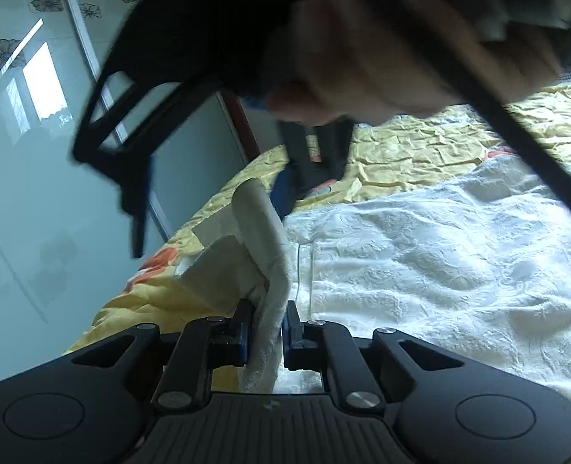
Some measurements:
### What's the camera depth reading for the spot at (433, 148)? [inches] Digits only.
17

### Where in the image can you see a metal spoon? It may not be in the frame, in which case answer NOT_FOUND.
NOT_FOUND

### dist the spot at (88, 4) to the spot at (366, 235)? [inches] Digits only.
45

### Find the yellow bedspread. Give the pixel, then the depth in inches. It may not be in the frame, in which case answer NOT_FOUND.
(425, 154), 17 in

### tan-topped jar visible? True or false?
False.

